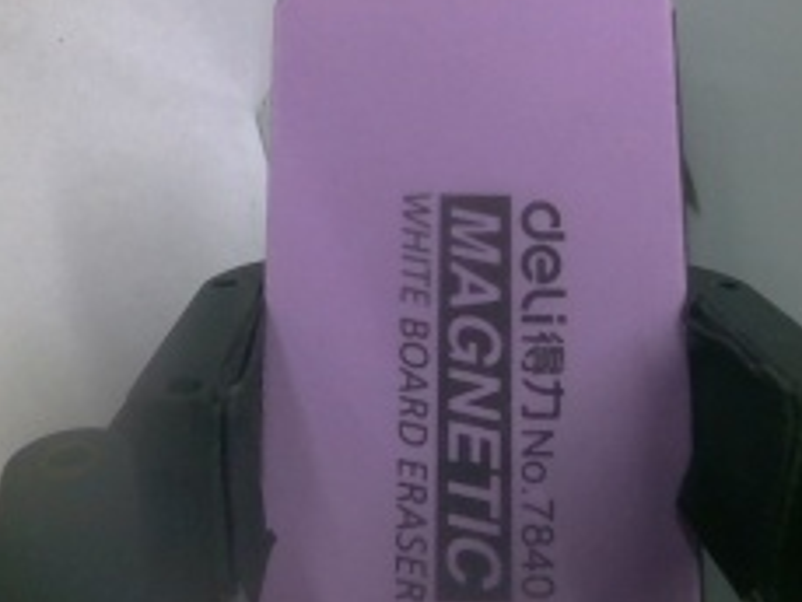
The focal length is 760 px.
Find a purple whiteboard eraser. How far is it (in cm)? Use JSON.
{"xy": [485, 561], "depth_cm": 7.2}
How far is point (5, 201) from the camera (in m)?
0.152
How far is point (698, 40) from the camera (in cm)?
11.7
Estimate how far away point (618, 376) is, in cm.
7.5
